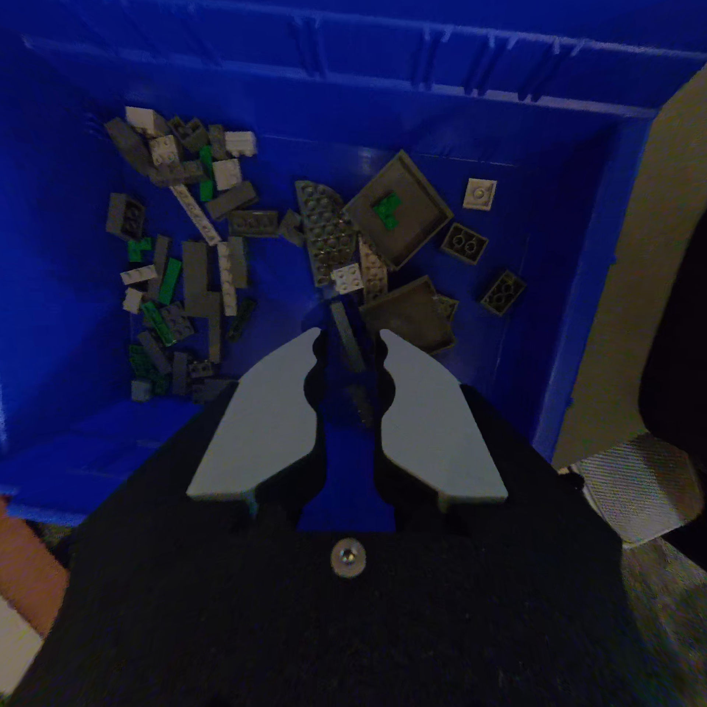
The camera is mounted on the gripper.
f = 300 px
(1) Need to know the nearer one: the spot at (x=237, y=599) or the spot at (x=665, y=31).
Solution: The spot at (x=237, y=599).
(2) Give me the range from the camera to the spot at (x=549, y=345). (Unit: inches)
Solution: 6.3 inches.
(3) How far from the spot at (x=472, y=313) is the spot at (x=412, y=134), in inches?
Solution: 4.4 inches.
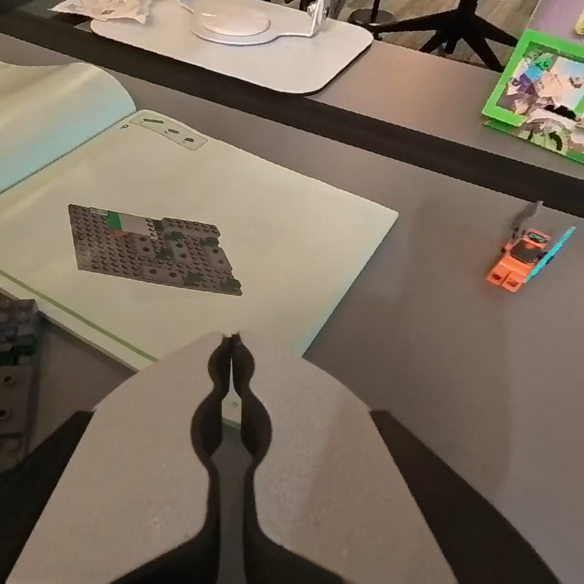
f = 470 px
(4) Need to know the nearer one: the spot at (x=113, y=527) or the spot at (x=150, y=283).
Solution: The spot at (x=113, y=527).
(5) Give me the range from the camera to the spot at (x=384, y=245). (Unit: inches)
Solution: 11.1 inches.
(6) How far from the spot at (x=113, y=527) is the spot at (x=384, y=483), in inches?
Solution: 1.8 inches.
